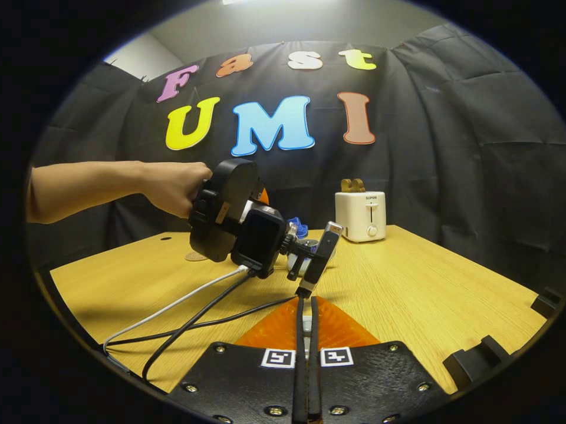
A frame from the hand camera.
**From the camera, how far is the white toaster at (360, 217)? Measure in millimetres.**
roughly 501 millimetres

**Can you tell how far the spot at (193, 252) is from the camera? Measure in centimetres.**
roughly 54.3 centimetres

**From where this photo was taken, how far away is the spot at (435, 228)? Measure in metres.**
roughly 0.559 metres

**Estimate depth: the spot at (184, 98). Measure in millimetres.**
roughly 745 millimetres

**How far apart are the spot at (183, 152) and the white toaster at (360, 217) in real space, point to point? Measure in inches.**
roughly 32.1 inches

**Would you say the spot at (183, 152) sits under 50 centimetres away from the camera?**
no

